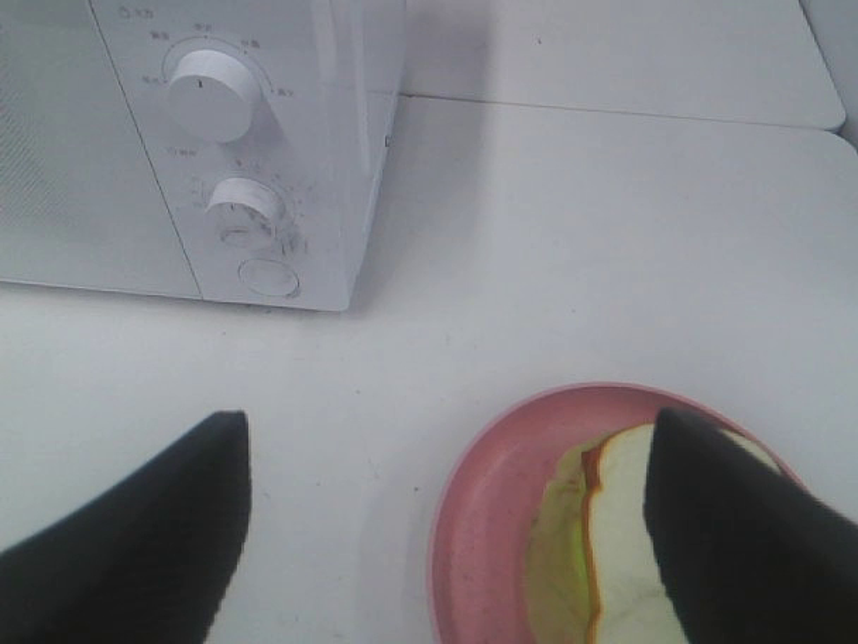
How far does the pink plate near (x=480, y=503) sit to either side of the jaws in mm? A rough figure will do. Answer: right 20
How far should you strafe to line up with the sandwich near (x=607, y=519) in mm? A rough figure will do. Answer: right 77
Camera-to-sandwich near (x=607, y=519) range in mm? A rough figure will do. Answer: 334
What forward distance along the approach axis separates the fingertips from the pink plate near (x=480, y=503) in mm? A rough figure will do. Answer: 215
